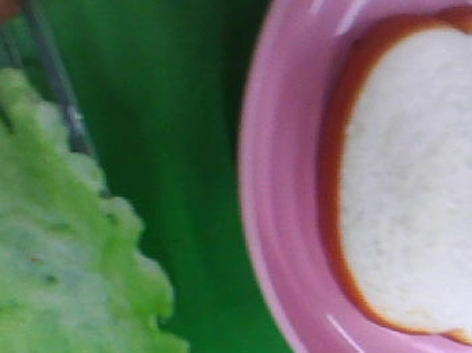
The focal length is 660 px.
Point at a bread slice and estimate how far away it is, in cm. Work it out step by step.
Location: (456, 173)
Endpoints: (456, 8), (456, 338)
Apparent size = 338 − 8 = 330 px
Actual size ≈ 9.6 cm
Distance = focal length × actual size ÷ apparent size = 660 × 9.6 ÷ 330 = 19.2 cm
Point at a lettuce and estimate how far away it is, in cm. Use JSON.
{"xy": [37, 283], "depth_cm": 20.9}
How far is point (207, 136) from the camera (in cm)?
20.6
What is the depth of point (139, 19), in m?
0.195
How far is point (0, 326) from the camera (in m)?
0.218
